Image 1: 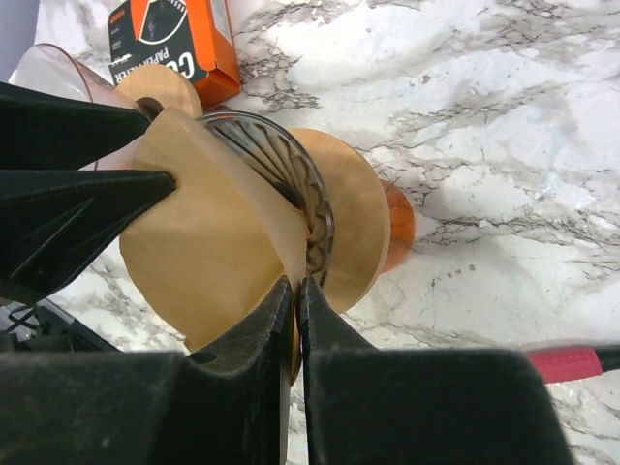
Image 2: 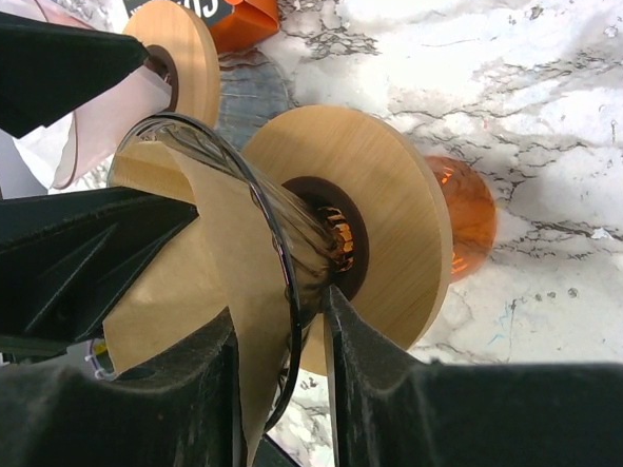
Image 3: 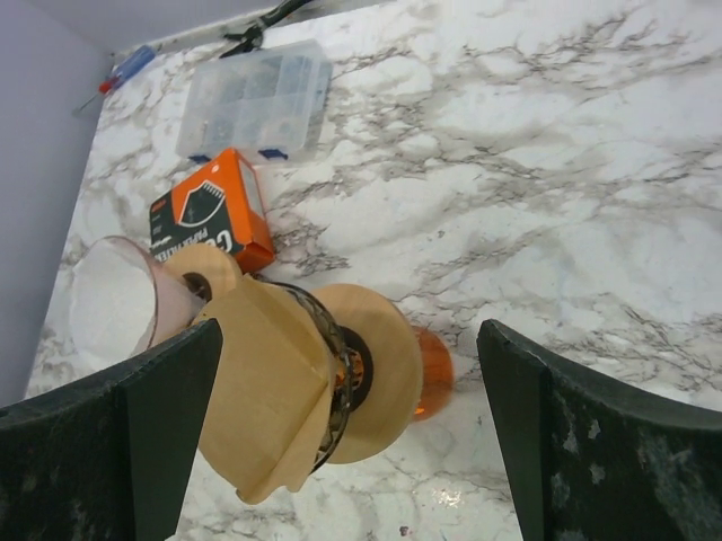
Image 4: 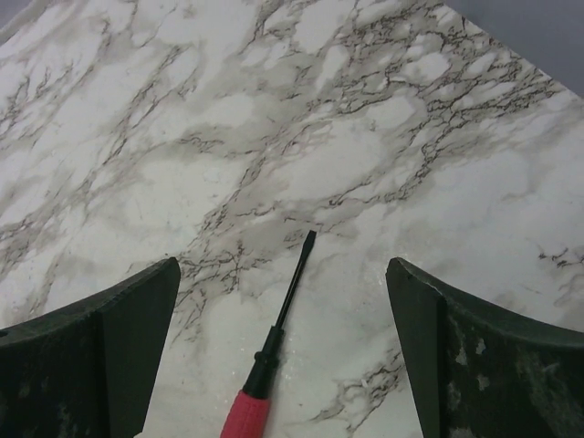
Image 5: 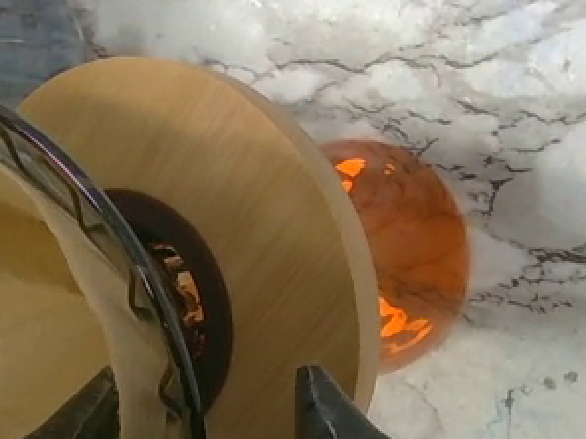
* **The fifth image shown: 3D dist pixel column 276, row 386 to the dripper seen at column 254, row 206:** 38 mm
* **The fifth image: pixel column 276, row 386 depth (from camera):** 163 mm
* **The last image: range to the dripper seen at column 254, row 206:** 162 mm
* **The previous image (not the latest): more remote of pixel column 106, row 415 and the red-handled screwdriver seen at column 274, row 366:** the red-handled screwdriver seen at column 274, row 366
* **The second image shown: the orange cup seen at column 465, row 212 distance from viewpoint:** 272 mm
